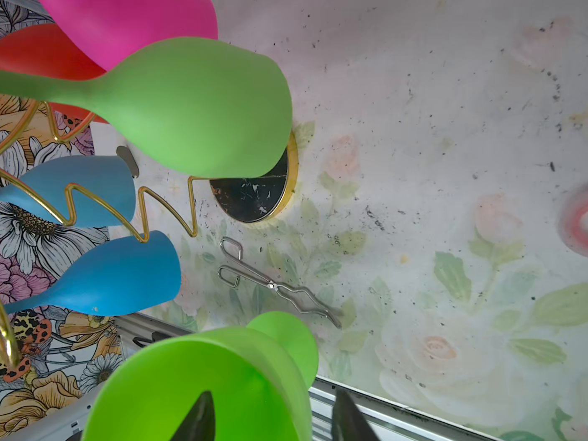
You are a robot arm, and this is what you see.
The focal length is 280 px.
Q1. What is the direct line distance between point (565, 197) and point (191, 432)? Report lengths in millimetres. Roughly is fine. Reply in plain English.
A1. The direct distance between point (565, 197) and point (191, 432) works out to 310 mm.

Q2. camera to point (132, 196) distance pls
Report lengths in millimetres. Roughly is fine. Reply in plain English.
A2. Seen from the camera, point (132, 196) lies at a depth of 339 mm.

Q3. Say the depth of point (295, 222). Report lengths in millimetres. Roughly is fine. Reply in plain English.
A3. The picture puts point (295, 222) at a depth of 388 mm.

Q4. What's the camera's distance to point (378, 50)? Report lengths in millimetres. Roughly is fine. Reply in plain English.
A4. The distance from the camera to point (378, 50) is 310 mm.

